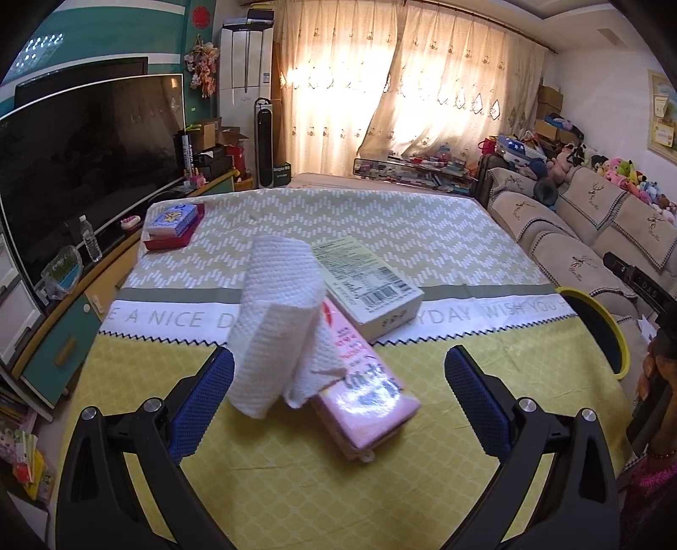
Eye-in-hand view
**How far away does the spot at [251, 432] sit from the point where this was shot, in m?**
0.150

**From where the camera sits, does the flat cream cardboard box located at [368, 284] lie nearer than the crumpled white embossed paper towel located at [279, 322]?**
No

**The pink rectangular drink carton located at [360, 394] or the spot at [370, 259], farther from camera?**
spot at [370, 259]

**the spot at [189, 259] further than 0.66 meters from cam**
No

**Is the spot at [545, 228] more in the foreground than the spot at [469, 405]?**
No

**What's the z-distance of the spot at [400, 176] from the camera, in m?**
2.440

**How far is the spot at [489, 248] from where the picture was taken, in m?**
0.377

